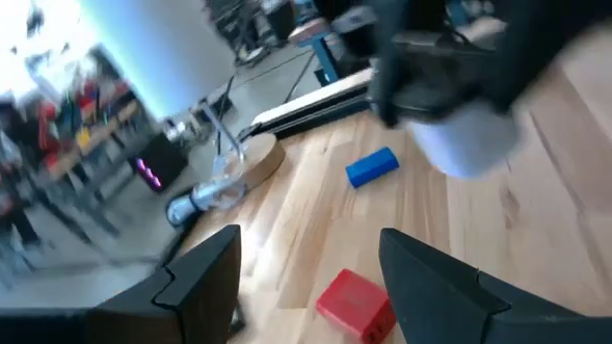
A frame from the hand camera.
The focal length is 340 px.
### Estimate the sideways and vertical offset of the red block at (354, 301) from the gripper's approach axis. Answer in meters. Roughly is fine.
0.05 to the right, then 0.13 down

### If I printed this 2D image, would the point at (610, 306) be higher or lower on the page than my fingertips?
lower

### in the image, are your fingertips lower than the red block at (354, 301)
no

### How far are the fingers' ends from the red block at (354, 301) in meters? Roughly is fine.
0.19

